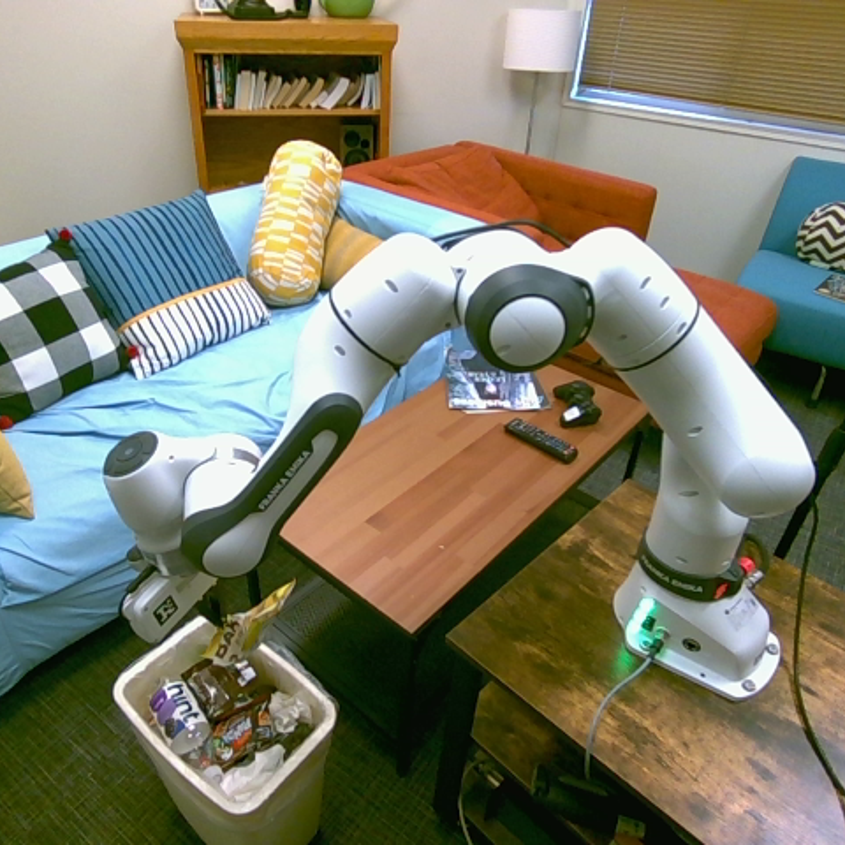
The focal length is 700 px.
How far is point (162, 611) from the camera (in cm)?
87.7
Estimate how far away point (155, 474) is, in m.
0.772
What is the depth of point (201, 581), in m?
0.921
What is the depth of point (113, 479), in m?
0.776
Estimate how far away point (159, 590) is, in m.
0.861
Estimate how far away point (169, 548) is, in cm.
83.2
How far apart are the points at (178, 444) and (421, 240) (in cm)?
35.6
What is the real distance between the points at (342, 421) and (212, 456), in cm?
18.4
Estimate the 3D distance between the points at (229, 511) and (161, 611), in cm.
23.6
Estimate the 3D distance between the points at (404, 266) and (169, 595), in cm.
51.0
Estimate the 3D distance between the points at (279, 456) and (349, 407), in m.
0.088
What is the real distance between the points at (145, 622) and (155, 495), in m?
0.183
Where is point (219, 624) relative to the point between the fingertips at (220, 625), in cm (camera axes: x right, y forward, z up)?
0.2, -2.1, 0.9
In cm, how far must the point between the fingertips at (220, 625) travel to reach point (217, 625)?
2.4
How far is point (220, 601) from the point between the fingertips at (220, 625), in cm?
5.5
